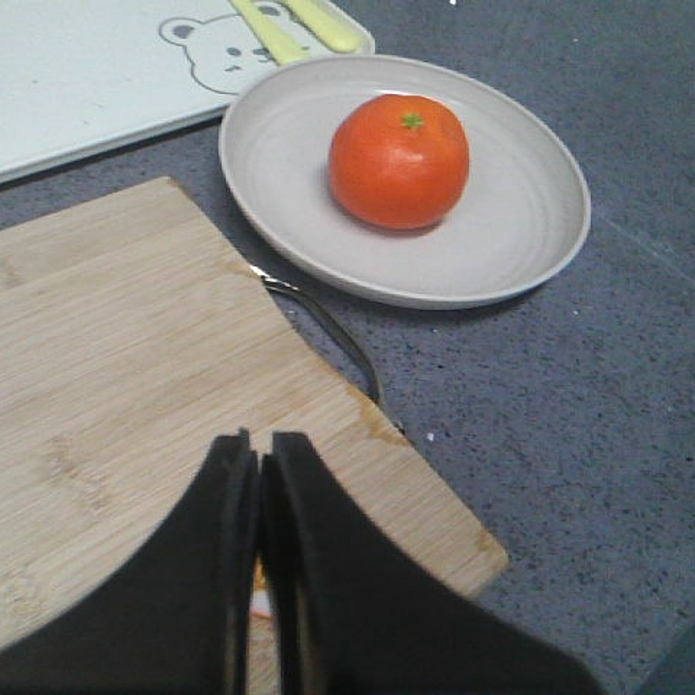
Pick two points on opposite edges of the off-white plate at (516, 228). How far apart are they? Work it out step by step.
Real size ≈ 19.3 cm
Opposite edges: (221, 125), (583, 238)
Apparent size = √((583 − 221)² + (238 − 125)²) = 379 px
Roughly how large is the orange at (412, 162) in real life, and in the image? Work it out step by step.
Real size ≈ 6.9 cm
Opposite edges: (329, 162), (468, 162)
Apparent size = 468 − 329 = 139 px
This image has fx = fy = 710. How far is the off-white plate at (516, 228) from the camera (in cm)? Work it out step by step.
Depth = focal length × real size ÷ apparent size = 710 × 19.3 ÷ 379 = 36.2 cm
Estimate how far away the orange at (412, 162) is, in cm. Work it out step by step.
Depth = focal length × real size ÷ apparent size = 710 × 6.9 ÷ 139 = 35.2 cm
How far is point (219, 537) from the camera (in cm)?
8.5
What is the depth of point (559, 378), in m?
0.329
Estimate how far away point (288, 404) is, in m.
0.285
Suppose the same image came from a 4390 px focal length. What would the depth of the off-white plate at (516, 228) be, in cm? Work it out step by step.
Depth = focal length × real size ÷ apparent size = 4390 × 19.3 ÷ 379 = 223.6 cm
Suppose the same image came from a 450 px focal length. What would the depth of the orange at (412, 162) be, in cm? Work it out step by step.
Depth = focal length × real size ÷ apparent size = 450 × 6.9 ÷ 139 = 22.3 cm
